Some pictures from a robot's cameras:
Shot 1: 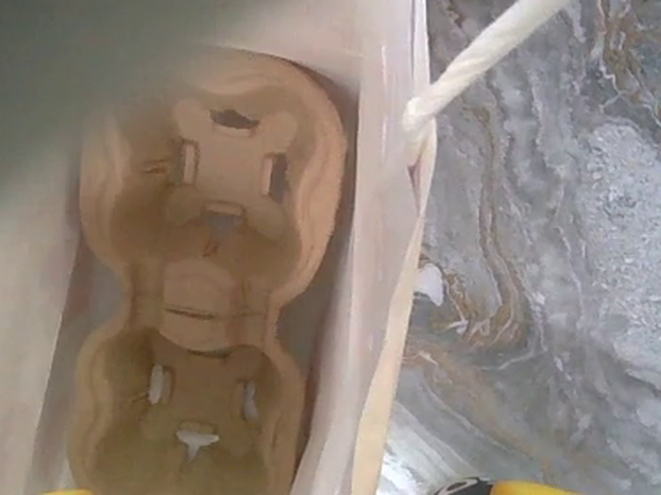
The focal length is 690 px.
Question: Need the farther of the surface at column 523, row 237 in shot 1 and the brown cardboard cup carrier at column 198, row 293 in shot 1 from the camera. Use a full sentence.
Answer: Of the pair the surface at column 523, row 237 in shot 1 and the brown cardboard cup carrier at column 198, row 293 in shot 1, the one farther out is the surface at column 523, row 237 in shot 1.

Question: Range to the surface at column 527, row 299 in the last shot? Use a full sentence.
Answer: The distance between the camera and the surface at column 527, row 299 in the last shot comes out to 14.0 inches.

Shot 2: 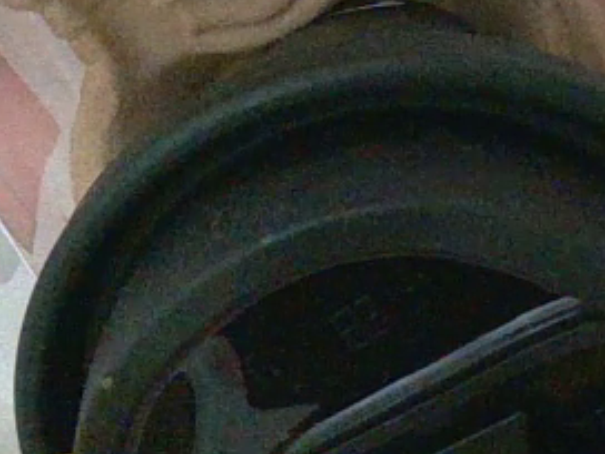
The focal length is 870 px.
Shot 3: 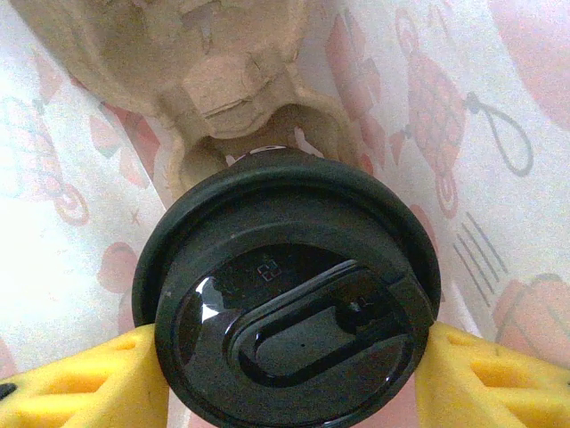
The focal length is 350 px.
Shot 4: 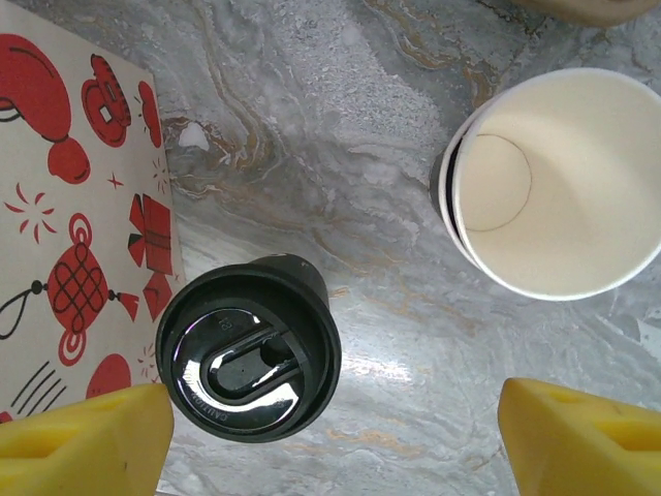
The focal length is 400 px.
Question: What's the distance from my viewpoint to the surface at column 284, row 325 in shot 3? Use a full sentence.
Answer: The surface at column 284, row 325 in shot 3 appears at a camera distance of 3.3 inches.

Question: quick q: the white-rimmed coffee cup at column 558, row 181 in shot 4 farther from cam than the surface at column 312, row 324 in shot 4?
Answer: Yes

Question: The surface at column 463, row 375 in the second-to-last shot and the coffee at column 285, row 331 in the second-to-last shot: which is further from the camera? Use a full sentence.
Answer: Comparing the surface at column 463, row 375 in the second-to-last shot with the coffee at column 285, row 331 in the second-to-last shot, the object at greater depth is the coffee at column 285, row 331 in the second-to-last shot.

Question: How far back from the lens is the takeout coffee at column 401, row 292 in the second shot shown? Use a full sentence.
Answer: The takeout coffee at column 401, row 292 in the second shot shown appears at a camera distance of 3.0 inches.

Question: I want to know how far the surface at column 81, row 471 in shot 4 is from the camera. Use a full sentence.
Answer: From where the picture was taken, the surface at column 81, row 471 in shot 4 is about 2.5 inches away.

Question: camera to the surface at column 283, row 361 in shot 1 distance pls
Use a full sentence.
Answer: Measured from the camera, the surface at column 283, row 361 in shot 1 is 11.5 inches away.

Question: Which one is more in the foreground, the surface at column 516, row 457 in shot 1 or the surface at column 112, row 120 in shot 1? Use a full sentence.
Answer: Between the surface at column 516, row 457 in shot 1 and the surface at column 112, row 120 in shot 1, the lens is nearest to the surface at column 112, row 120 in shot 1.

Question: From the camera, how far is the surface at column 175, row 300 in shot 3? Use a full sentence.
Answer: Seen from the camera, the surface at column 175, row 300 in shot 3 lies at a depth of 3.2 inches.

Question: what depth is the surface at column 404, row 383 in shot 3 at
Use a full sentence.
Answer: The camera is separated from the surface at column 404, row 383 in shot 3 by 3.3 inches.

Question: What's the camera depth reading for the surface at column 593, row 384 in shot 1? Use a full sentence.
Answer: In camera coordinates, the surface at column 593, row 384 in shot 1 has a depth of 13.9 inches.

